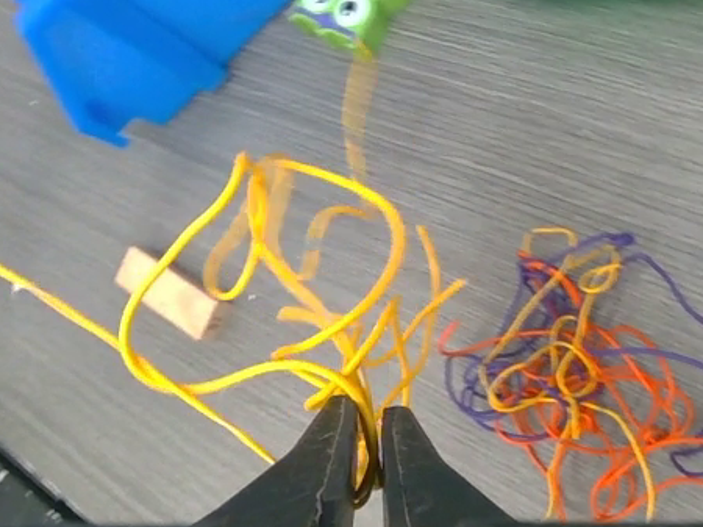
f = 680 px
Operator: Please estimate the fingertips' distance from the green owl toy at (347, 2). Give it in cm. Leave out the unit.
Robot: 26.7
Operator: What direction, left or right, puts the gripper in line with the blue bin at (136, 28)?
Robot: left
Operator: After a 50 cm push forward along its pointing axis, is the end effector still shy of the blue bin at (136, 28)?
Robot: No.
